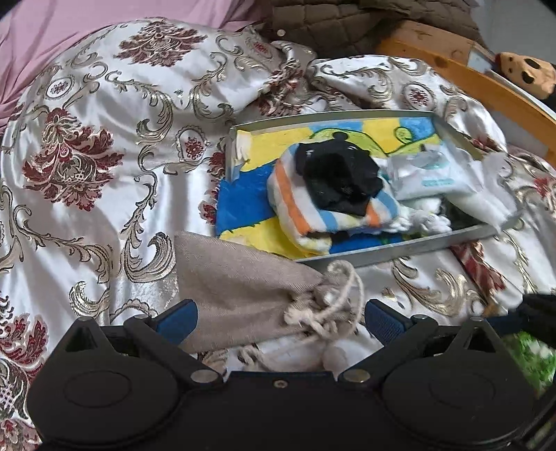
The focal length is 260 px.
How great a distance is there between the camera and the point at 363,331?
19.7cm

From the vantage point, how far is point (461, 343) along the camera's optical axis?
0.065m

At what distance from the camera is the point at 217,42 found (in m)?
0.383

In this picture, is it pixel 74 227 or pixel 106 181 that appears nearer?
pixel 74 227

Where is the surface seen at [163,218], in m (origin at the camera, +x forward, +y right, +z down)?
(0.264, -0.128, -0.022)

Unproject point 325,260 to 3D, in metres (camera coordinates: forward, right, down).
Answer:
(0.209, 0.037, 0.018)

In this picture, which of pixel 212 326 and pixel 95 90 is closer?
pixel 212 326

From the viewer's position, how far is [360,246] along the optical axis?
0.805 feet

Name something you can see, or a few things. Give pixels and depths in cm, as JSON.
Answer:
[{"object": "grey tray", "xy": [400, 248], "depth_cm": 22.1}, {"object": "black sock", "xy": [341, 180], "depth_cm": 21.3}, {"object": "white wipes packet", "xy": [431, 173], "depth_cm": 22.5}, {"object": "striped towel", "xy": [306, 215], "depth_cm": 21.7}, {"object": "beige drawstring pouch", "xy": [243, 288], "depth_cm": 19.2}]

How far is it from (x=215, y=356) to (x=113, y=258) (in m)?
0.146

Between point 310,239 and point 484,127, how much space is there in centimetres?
42.7

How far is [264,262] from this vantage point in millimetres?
190

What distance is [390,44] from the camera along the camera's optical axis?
0.466 meters

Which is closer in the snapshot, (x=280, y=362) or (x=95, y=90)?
(x=280, y=362)

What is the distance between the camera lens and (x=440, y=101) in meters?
0.375

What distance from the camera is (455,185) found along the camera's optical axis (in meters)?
0.217

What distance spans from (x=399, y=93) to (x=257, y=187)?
360mm

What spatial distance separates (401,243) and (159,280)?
0.723ft
